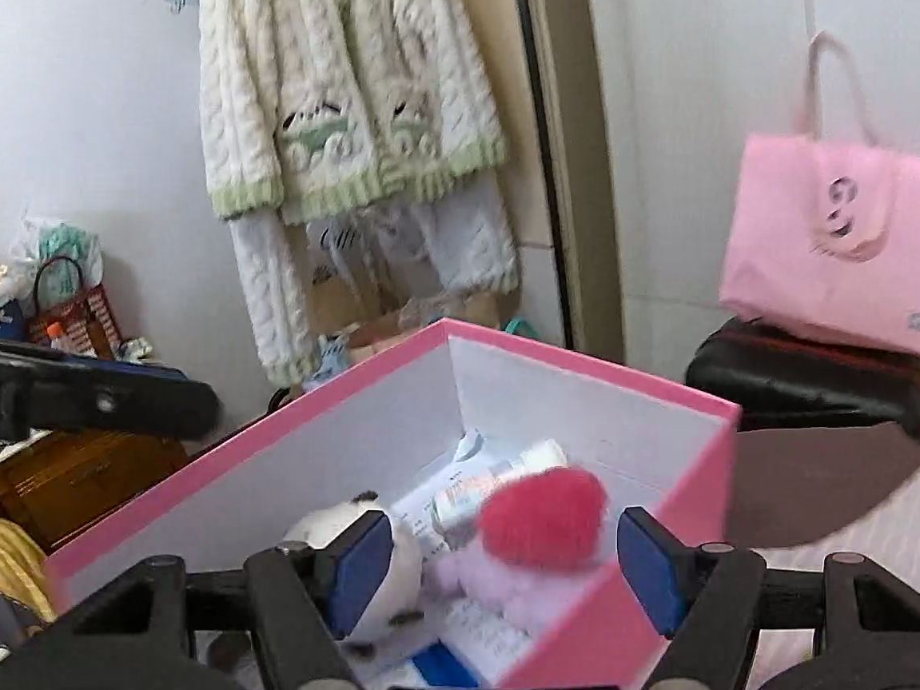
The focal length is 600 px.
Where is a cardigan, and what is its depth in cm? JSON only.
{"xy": [344, 85], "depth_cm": 88.2}
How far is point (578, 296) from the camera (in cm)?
126.6
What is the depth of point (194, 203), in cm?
134.0
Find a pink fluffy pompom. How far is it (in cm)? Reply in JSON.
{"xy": [544, 517], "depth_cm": 27.0}
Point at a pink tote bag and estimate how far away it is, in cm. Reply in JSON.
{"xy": [842, 236], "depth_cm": 66.0}
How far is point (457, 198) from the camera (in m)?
1.181
